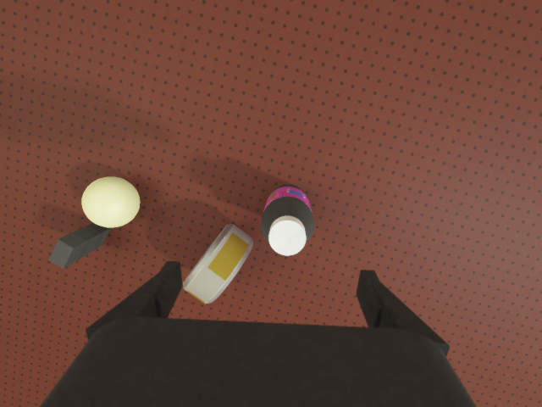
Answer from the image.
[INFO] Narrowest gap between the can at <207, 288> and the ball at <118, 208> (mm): 88 millimeters
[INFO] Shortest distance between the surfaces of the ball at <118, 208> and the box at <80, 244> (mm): 18 millimeters
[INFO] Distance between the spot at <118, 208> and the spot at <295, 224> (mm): 193 millimeters
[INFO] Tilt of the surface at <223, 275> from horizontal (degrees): 18°
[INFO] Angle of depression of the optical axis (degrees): 76°
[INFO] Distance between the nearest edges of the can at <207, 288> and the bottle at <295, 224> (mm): 24 millimeters
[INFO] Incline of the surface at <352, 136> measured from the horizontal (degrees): 0°
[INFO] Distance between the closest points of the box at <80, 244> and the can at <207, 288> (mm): 116 millimeters
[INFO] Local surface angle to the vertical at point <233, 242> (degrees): 28°
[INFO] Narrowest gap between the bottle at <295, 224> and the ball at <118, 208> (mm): 143 millimeters
